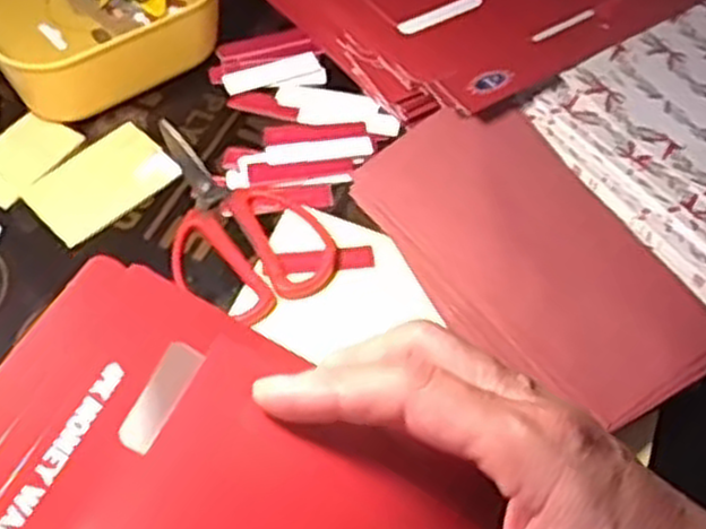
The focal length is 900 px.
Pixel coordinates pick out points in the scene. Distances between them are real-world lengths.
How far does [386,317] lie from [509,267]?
0.07 meters

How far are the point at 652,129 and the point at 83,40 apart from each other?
0.35 meters

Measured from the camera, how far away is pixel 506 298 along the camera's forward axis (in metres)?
0.44

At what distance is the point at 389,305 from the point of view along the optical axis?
463 millimetres

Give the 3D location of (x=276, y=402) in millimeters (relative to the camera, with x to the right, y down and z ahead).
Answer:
(-25, 46, 299)

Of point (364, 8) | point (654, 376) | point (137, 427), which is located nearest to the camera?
point (137, 427)

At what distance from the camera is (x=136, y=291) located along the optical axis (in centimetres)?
34.0

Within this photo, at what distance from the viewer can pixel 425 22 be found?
524mm

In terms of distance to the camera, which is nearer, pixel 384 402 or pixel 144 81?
pixel 384 402

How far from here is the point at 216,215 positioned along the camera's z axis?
0.49 m

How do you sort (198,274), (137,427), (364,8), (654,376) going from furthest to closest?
1. (364,8)
2. (198,274)
3. (654,376)
4. (137,427)

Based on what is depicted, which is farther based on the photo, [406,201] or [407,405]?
[406,201]

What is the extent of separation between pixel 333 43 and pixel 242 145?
0.08 m

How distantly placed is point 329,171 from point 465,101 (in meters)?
0.09

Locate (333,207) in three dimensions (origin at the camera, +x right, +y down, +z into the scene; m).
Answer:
(-0.011, -0.032, 0.494)

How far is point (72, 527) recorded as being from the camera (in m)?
0.26

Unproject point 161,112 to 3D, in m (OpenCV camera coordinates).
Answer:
(-0.115, -0.091, 0.536)

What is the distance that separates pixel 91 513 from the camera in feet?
0.87

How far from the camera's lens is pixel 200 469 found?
0.947 ft

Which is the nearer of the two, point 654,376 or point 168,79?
point 654,376

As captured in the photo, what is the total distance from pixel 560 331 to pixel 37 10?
39.1 cm

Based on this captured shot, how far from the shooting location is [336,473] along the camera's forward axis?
11.97 inches

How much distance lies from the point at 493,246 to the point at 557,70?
0.12 meters
